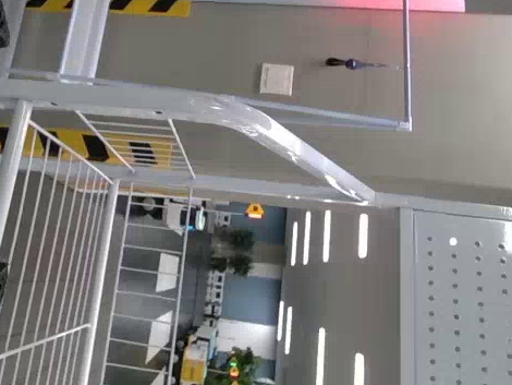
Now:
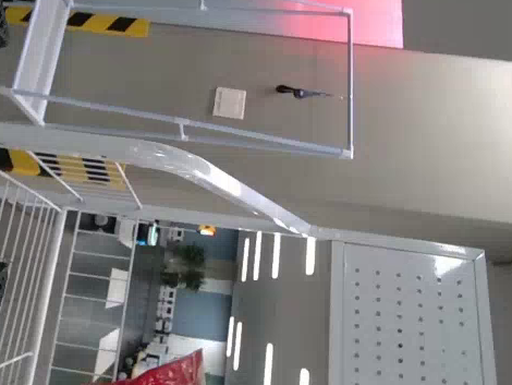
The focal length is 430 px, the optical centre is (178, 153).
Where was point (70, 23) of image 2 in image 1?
[112, 7]
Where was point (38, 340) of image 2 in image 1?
[96, 312]
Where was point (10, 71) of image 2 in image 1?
[57, 57]
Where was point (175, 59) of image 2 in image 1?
[219, 37]
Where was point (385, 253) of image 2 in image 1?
[460, 220]
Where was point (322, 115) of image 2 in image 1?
[377, 87]
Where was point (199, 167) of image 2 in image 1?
[260, 121]
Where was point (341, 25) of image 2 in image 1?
out of view
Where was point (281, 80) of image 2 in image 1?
[332, 52]
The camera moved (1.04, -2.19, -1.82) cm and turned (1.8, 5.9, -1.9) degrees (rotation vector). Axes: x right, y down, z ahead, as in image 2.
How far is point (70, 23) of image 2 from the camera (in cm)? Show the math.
Match in image 1: (112, 7)
Lens distortion: small
With the camera's turn undone = (112, 7) rotated by (-1.8, -5.9, 1.9) degrees = (71, 16)
Parallax in y = 16 - 23 = -7 px, too small to triangulate
Estimated depth ≈ 181.1 cm
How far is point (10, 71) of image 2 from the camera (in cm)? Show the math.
Match in image 1: (57, 57)
Lens distortion: small
With the camera's turn undone = (57, 57) rotated by (-1.8, -5.9, 1.9) degrees = (12, 63)
Parallax in y = 63 - 71 = -8 px, too small to triangulate
Estimated depth ≈ 175.1 cm
